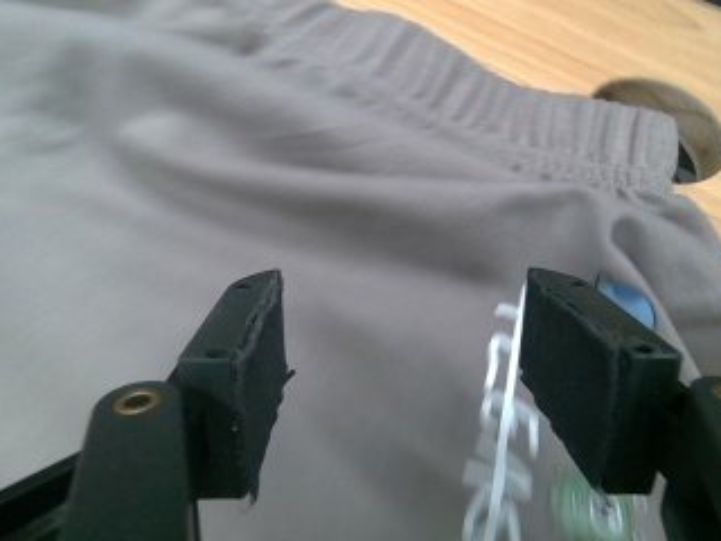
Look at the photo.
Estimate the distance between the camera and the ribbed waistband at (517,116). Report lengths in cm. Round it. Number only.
17
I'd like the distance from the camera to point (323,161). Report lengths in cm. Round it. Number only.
16
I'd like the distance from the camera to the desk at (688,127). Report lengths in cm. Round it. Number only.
18
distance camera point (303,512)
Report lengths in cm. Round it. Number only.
10
